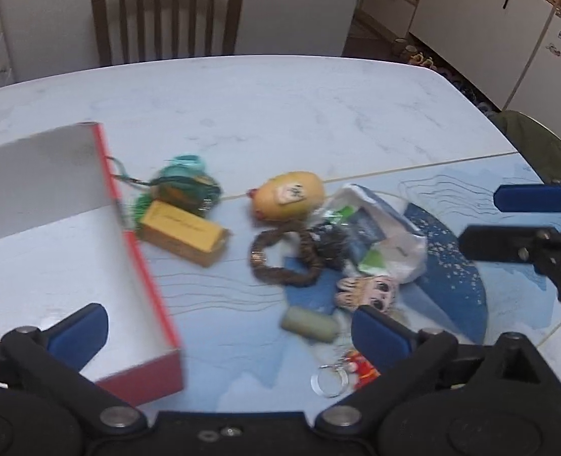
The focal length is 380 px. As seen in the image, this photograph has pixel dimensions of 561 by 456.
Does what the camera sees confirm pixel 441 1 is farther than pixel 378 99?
Yes

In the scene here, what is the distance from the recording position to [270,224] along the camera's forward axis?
0.389 m

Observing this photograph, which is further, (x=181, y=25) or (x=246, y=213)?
(x=181, y=25)

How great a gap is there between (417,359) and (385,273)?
0.936 ft

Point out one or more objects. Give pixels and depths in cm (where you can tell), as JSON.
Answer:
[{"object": "desk", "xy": [291, 103], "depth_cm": 53.4}, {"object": "brown bead ring", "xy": [283, 255]}, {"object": "red box", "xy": [141, 378], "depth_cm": 19.5}]

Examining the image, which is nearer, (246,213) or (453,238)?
(246,213)

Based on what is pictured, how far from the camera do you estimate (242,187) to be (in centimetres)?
41.3

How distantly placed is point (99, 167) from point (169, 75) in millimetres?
275

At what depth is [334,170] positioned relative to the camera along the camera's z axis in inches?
18.20

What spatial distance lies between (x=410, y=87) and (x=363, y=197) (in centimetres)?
41.5

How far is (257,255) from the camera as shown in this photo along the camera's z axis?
0.351 m

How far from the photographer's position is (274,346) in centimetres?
31.2

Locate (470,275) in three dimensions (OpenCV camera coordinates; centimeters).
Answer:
(22.7, 5.6, 40.5)

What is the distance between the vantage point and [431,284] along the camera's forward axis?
38.6 cm

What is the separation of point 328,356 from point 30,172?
31.0cm

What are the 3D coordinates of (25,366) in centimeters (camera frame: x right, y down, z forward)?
(-5.7, 3.2, 6.7)

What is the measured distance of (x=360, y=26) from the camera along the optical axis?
8.951ft

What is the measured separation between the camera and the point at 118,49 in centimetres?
98.3
